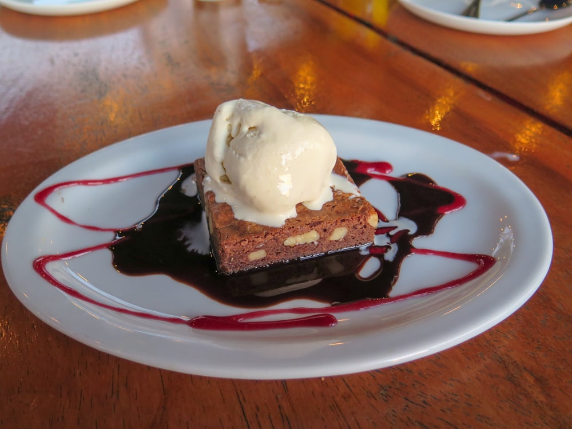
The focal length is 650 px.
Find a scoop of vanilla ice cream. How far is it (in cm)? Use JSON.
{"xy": [267, 161], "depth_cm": 28.4}
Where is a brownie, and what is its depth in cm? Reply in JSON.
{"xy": [289, 237], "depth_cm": 29.6}
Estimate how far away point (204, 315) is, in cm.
26.7
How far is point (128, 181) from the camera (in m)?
0.334
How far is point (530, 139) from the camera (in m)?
0.355
